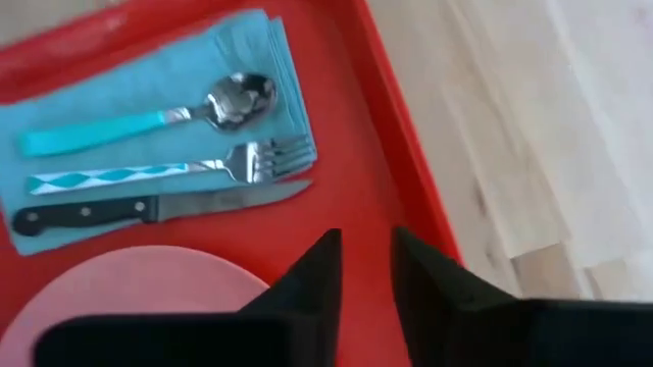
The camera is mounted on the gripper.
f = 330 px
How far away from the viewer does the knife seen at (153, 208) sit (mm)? 232 mm
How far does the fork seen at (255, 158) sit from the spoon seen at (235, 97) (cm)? 4.8 cm
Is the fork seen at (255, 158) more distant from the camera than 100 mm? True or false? True
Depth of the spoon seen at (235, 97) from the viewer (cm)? 24.0 cm
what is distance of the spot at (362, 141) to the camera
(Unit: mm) 238 mm
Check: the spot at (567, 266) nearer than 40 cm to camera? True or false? True
